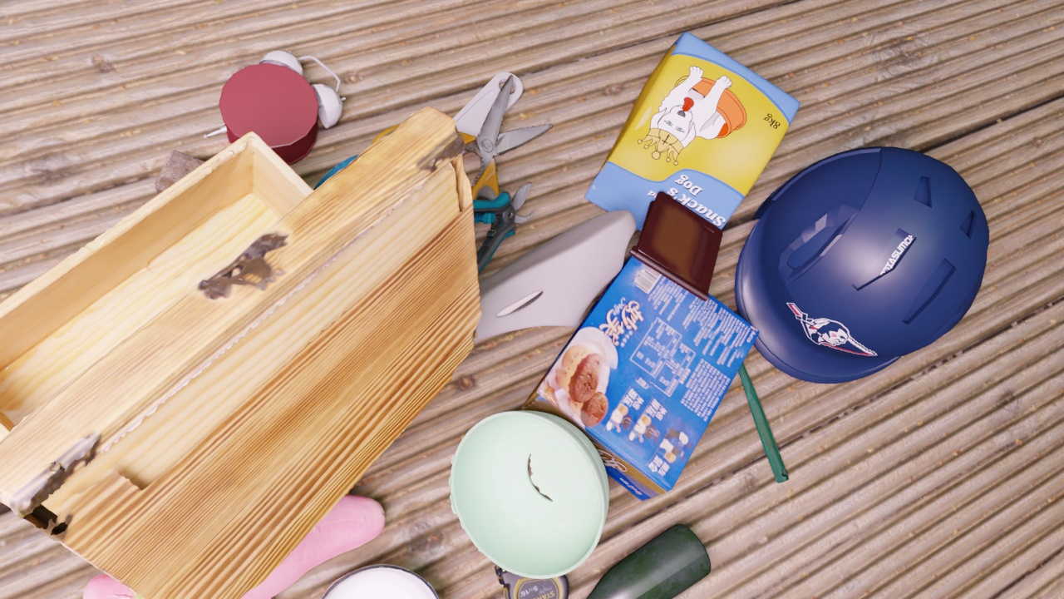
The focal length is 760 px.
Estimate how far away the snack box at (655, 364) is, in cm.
76.4
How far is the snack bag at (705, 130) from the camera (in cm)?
85.7
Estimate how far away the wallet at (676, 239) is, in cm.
79.7
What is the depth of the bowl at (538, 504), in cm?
69.9
